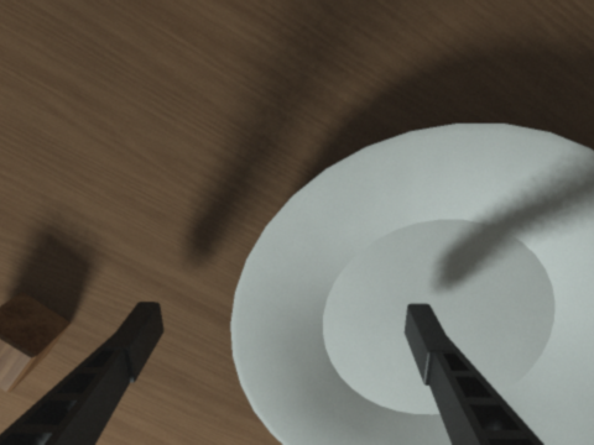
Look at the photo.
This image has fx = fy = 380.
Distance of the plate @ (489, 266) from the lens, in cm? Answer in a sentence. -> The estimated depth of the plate @ (489, 266) from the camera is 16.4 cm.
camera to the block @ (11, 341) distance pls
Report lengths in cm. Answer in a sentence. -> The block @ (11, 341) sits 16.2 cm from the camera.
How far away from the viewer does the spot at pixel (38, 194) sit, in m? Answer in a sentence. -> The z-distance from the camera to the spot at pixel (38, 194) is 0.167 m.
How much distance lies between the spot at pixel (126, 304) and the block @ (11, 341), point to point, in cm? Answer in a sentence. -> Between the spot at pixel (126, 304) and the block @ (11, 341), the distance is 4.6 cm.
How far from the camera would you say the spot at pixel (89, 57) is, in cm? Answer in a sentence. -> From where the picture was taken, the spot at pixel (89, 57) is about 14.7 cm away.
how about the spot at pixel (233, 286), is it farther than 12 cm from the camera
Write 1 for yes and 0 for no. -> 1
